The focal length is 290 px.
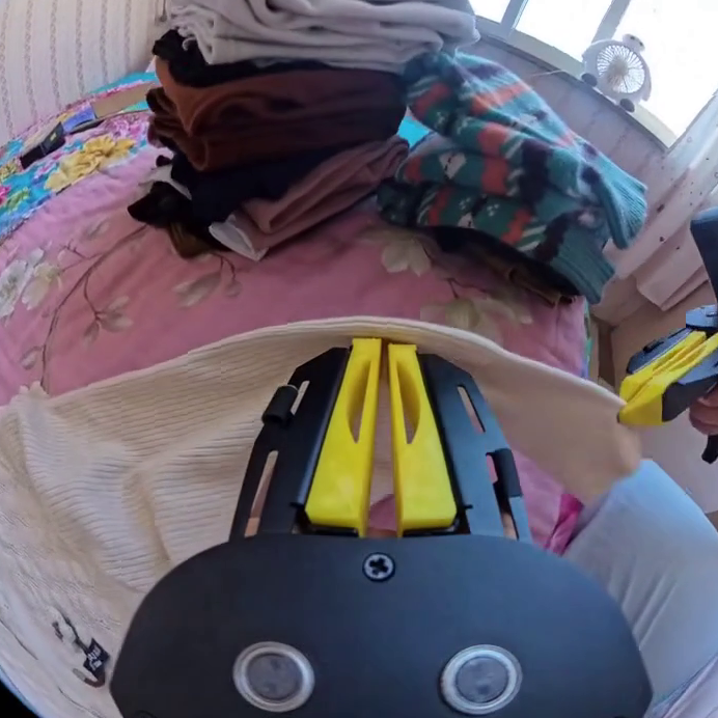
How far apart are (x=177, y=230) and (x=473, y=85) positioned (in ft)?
1.15

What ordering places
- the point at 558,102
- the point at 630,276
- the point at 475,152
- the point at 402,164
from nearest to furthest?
the point at 475,152 → the point at 402,164 → the point at 558,102 → the point at 630,276

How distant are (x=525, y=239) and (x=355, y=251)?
0.586 ft

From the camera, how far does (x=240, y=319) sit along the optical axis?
0.812ft

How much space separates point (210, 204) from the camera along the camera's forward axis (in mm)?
240

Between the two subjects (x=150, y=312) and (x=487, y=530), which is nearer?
(x=487, y=530)

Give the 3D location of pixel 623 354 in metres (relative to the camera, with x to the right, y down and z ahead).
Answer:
(1.260, 0.002, 1.034)

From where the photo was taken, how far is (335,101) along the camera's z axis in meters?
0.20

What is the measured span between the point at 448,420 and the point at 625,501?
302 millimetres

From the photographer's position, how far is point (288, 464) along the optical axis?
0.07m

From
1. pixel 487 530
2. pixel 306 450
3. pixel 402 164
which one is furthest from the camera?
pixel 402 164

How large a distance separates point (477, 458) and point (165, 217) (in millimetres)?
373

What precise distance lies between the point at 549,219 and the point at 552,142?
2.93 inches

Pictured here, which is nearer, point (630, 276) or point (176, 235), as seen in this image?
point (176, 235)

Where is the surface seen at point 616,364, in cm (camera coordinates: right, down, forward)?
(123.3, 5.1, 105.4)

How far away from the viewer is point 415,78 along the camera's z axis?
212mm

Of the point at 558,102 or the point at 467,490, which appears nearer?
the point at 467,490

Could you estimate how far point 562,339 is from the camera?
295 mm

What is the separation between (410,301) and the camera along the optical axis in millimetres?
285

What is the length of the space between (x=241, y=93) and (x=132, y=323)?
8.40 inches

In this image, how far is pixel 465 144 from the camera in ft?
0.74

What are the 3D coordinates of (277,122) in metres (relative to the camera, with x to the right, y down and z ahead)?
(-0.074, -0.193, 0.190)

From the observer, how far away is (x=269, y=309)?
0.26 m
